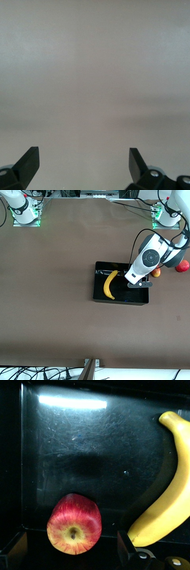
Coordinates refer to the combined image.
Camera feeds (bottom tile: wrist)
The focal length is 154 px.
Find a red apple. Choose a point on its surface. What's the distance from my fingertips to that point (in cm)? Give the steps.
Where the fingertips would meet: at (73, 534), depth ≈ 16.4 cm
Red apple: at (74, 524), depth ≈ 17.3 cm
Forward = object depth − fingertip depth = 17.3 − 16.4 = 0.9 cm
Right of the fingertips ≈ 0.1 cm
Down from the fingertips ≈ -0.9 cm
Total distance = √(forward² + right² + down²) = √(0.9² + 0.1² + (-0.9)²) = 1.3 cm
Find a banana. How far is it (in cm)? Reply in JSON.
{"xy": [181, 495], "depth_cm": 19.2}
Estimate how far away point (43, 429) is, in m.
0.203
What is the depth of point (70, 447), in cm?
21.1
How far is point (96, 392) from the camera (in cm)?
19.0
